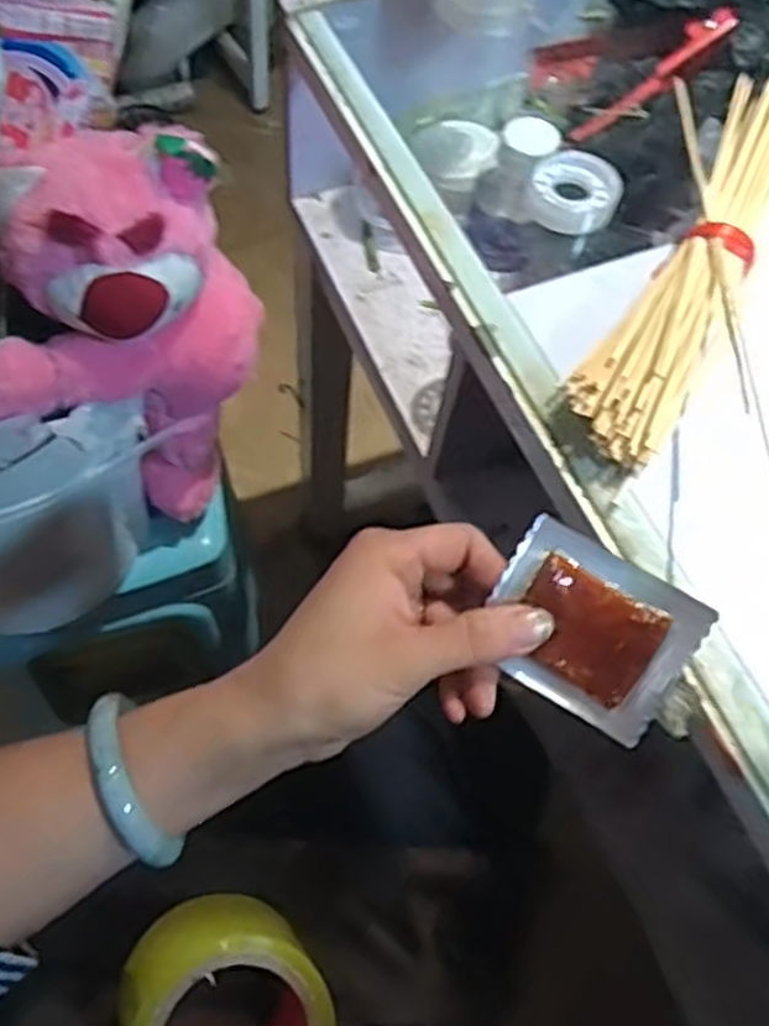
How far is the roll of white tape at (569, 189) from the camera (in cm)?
48.3
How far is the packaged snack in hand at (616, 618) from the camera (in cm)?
31.1
